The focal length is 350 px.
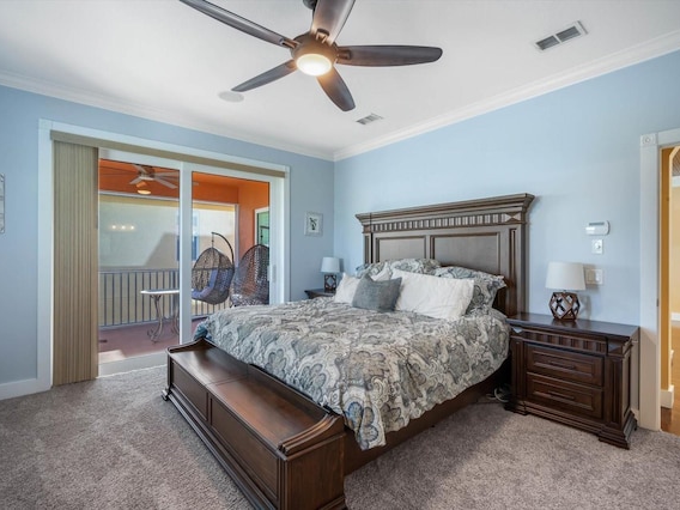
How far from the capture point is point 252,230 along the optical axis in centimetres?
504

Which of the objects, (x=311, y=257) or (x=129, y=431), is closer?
(x=129, y=431)

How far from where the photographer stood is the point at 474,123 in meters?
3.76

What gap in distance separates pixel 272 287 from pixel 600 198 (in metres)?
3.95

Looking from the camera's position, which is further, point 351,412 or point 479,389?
point 479,389

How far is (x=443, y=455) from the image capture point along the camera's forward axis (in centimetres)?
224

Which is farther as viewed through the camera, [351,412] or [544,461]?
[544,461]

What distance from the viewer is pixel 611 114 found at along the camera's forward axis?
2805mm

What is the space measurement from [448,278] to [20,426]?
3613 millimetres

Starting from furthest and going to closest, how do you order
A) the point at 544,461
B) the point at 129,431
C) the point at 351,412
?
the point at 129,431
the point at 544,461
the point at 351,412

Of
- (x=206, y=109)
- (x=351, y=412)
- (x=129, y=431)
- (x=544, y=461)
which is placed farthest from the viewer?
(x=206, y=109)

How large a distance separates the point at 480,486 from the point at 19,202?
431 centimetres

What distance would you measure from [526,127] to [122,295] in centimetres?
472

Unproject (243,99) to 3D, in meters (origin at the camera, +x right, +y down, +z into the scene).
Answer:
(-0.98, -1.59, 3.63)

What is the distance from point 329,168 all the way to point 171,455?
14.2ft

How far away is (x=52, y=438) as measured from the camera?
2510 mm

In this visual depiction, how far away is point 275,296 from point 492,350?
316 cm

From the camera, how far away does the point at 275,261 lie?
5.11m

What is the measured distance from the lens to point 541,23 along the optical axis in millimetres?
2355

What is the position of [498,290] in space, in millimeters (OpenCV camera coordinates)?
(1557, 346, 3380)

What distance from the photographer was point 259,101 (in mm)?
3653

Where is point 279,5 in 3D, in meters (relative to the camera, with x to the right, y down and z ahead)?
(-0.38, -1.59, 2.25)

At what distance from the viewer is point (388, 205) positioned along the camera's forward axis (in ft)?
15.5
